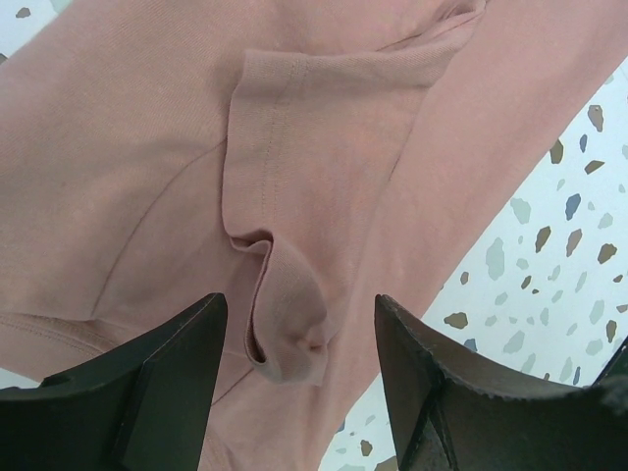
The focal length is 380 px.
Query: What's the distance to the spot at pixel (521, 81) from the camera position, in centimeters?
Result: 22.1 centimeters
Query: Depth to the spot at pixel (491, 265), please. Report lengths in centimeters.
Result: 24.7 centimeters
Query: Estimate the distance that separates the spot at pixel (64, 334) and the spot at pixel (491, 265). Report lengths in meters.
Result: 0.238 meters
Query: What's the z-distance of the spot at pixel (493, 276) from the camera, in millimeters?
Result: 249 millimeters
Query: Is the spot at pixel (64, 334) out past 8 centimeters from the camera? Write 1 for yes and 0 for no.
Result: 1
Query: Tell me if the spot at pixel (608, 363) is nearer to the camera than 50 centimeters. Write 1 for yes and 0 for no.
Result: 1
